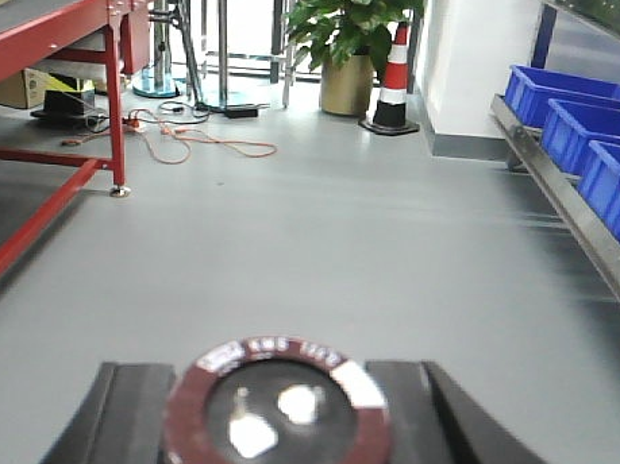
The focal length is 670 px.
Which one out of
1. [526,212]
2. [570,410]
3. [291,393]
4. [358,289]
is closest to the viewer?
[291,393]

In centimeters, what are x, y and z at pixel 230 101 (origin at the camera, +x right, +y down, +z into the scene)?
(-40.7, -66.8, 340.4)

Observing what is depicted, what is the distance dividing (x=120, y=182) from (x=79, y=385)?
1.075 metres

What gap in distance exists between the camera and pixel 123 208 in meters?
2.460

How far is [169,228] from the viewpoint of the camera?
234.2 centimetres

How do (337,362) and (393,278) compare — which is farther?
(393,278)

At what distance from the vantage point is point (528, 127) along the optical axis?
239.6cm

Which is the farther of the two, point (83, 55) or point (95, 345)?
point (83, 55)

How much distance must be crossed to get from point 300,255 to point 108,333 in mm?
701

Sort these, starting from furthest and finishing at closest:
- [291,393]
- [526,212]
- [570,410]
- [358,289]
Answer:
[526,212] → [358,289] → [570,410] → [291,393]

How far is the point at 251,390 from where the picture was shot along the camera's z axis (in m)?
0.095

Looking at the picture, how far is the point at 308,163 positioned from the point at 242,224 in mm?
612

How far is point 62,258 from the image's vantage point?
2.138m

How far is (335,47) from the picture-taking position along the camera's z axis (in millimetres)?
3197

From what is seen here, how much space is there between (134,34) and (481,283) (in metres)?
1.552

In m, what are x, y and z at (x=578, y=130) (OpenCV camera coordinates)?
(0.783, -0.299, 2.028)

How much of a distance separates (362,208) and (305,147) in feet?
1.968

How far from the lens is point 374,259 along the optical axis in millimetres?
2247

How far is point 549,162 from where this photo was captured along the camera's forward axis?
215.3 centimetres

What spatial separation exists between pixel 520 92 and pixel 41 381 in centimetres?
188.5

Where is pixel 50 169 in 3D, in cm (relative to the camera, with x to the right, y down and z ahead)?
(-106.7, -25.9, 270.6)

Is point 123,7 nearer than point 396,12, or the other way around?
point 123,7

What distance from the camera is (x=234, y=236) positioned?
2322 mm
